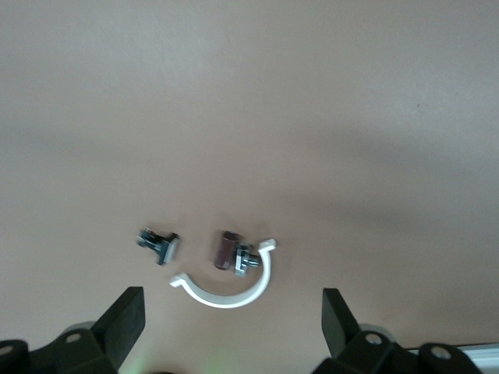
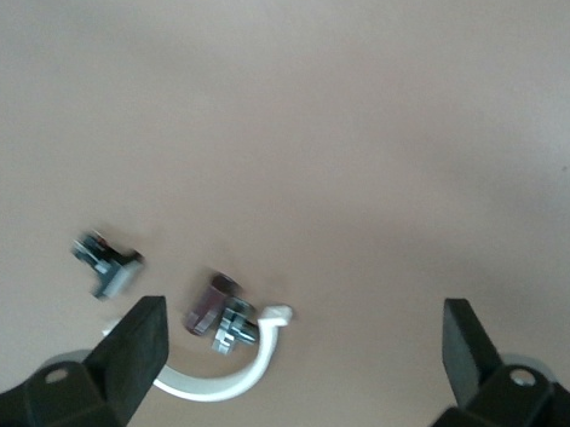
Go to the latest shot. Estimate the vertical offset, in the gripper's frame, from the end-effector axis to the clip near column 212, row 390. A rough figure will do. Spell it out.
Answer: down: twenty-three centimetres
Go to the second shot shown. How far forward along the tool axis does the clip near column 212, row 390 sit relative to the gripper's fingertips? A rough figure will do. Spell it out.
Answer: thirty-two centimetres
